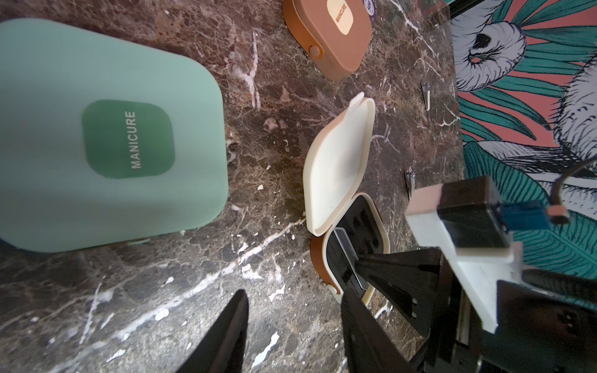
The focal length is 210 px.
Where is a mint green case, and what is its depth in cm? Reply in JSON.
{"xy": [113, 135], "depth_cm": 11.2}
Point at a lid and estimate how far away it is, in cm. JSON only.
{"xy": [339, 162], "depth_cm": 18.9}
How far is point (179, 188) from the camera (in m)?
0.130
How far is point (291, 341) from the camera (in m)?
0.203
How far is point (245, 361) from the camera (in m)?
0.175
